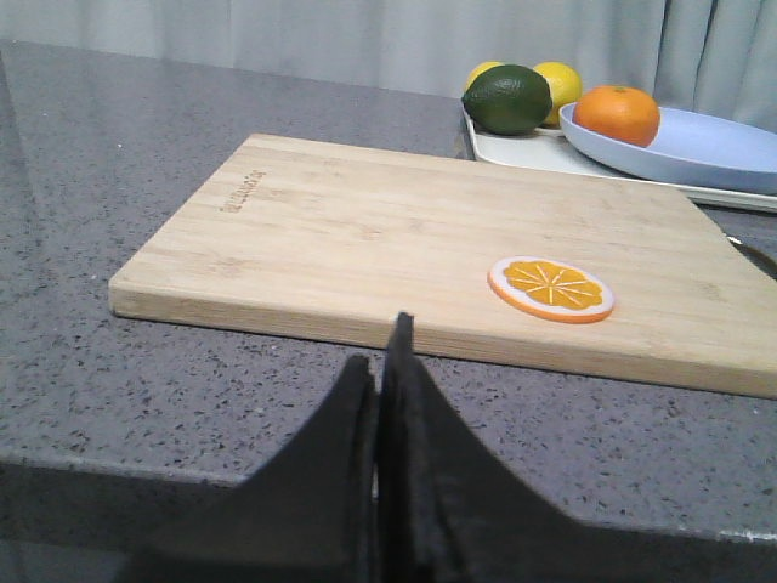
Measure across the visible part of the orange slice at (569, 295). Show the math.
Physical size ≈ 5.8 cm
Edges: (490, 272), (613, 308)
Apparent size = √((613 - 490)² + (308 - 272)²) = 128 px
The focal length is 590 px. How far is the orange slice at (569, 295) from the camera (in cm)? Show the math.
Depth = focal length · physical size / apparent size = 590 · 5.8 / 128 = 26.7 cm
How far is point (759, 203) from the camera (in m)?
0.474
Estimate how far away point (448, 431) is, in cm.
8.8
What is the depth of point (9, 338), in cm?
23.5
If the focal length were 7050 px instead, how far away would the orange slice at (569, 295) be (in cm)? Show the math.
Depth = focal length · physical size / apparent size = 7050 · 5.8 / 128 = 319.5 cm
